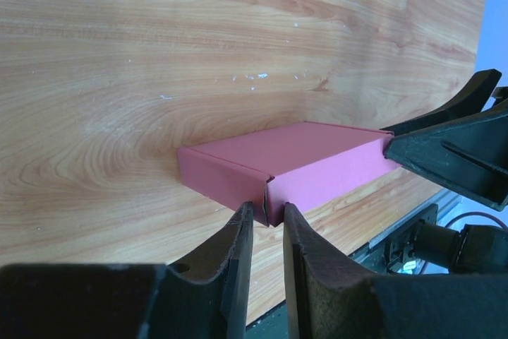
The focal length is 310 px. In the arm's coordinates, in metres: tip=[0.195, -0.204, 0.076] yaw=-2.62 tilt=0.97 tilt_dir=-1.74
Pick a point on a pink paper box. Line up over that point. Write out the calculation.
Pink paper box: pixel (300, 162)
Spot straight below the gripper: (267, 208)
Error right in the image ≈ 0.020 m
Error up in the image ≈ 0.021 m
Image right, in the arm's axes = (cos(yaw), sin(yaw)) = (cos(-2.62), sin(-2.62)) = (-0.867, -0.498)
Image up, in the arm's axes = (-sin(yaw), cos(yaw)) = (0.498, -0.867)
Move = error right · image right + error up · image up = 0.020 · (-0.867, -0.498) + 0.021 · (0.498, -0.867) = (-0.007, -0.028) m
Target = tip + move = (0.195, -0.204) + (-0.007, -0.028) = (0.188, -0.232) m
Length of the move = √((-0.007)² + (-0.028)²) = 0.029 m
Lined up to begin with (within 0.02 m)? 0.029 ≥ 0.02, so no
